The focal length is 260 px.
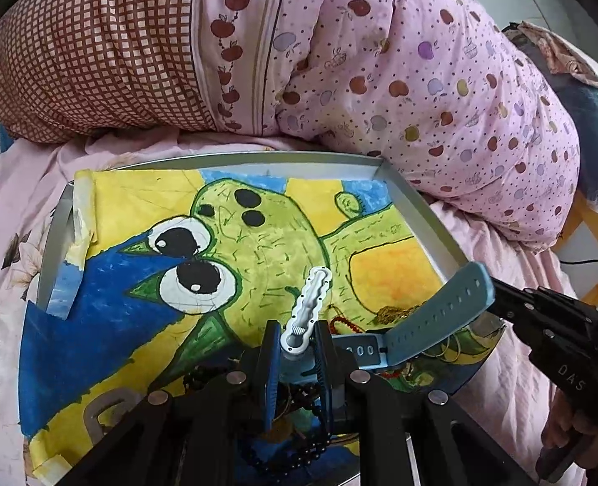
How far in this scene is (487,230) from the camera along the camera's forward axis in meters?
0.328

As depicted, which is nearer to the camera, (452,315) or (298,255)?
(452,315)

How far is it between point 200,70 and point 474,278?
241 mm

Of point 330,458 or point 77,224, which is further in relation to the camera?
point 77,224

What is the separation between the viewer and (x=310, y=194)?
0.843 feet

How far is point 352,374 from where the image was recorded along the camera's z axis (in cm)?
7.5

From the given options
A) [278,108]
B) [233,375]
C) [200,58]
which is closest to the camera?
[233,375]

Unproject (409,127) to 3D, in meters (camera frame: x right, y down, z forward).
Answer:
(0.119, -0.127, 0.240)

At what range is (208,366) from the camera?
13.1cm

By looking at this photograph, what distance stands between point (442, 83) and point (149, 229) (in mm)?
303

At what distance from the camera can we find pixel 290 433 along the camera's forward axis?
0.111 meters

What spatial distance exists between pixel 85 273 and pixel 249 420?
16.3cm

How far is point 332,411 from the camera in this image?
6.4cm

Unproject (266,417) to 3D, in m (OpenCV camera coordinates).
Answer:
(-0.010, 0.052, 0.064)

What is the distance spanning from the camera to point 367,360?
0.116 meters

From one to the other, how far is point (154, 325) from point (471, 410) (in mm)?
258

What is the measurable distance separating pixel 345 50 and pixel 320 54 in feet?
0.077

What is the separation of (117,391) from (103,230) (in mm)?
131

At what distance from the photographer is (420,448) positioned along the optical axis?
5.0 centimetres

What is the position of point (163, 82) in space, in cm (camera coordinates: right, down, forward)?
(-12.1, -14.8, 17.4)

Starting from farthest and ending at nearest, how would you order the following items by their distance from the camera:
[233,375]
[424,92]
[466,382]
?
[424,92], [466,382], [233,375]

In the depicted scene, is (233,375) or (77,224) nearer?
(233,375)

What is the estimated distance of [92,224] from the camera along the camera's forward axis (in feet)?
0.484
